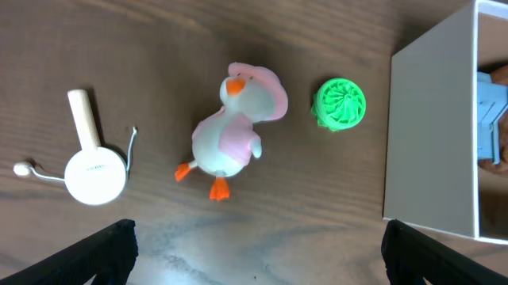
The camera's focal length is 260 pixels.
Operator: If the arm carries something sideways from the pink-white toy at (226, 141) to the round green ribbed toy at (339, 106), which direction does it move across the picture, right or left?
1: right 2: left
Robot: 1
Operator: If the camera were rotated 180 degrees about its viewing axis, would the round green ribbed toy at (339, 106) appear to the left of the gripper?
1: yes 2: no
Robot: 1
